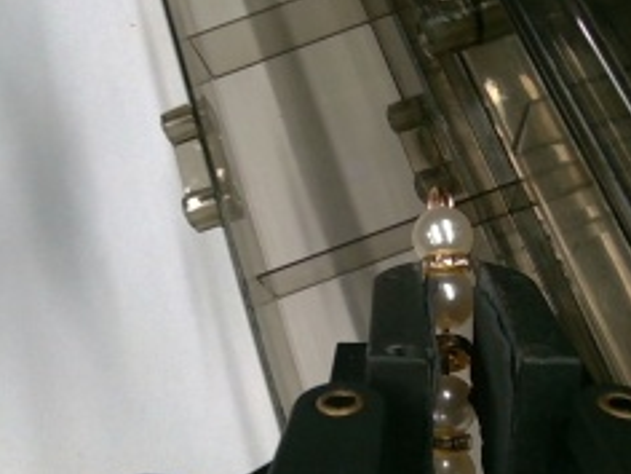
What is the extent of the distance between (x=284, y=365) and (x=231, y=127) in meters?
0.091

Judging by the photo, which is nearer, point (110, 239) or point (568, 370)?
point (568, 370)

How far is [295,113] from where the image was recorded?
217 mm

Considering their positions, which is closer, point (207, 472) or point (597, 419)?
point (597, 419)

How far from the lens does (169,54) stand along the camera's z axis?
0.776 ft

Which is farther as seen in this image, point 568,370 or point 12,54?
point 12,54

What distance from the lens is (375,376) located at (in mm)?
73

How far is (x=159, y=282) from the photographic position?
0.201 metres

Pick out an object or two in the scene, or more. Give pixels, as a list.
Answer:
- gold-and-pearl bracelet (445, 298)

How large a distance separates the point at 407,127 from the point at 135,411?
0.125 meters

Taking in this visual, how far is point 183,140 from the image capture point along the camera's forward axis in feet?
0.519

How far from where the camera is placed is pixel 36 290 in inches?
8.19

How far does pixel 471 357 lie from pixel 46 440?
150 millimetres

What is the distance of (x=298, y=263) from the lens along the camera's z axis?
0.195 m

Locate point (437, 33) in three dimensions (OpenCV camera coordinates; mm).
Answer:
(24, -40, 114)

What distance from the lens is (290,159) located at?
0.691 feet

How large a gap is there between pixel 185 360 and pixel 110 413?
0.090 feet

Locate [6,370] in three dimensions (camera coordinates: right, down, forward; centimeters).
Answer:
(-9.9, 4.4, 19.9)
